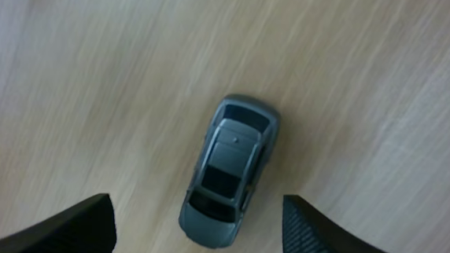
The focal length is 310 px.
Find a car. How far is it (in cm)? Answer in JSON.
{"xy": [241, 133], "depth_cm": 11.5}
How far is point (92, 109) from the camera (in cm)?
14.1
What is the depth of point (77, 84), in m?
0.139
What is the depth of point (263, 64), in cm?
12.5
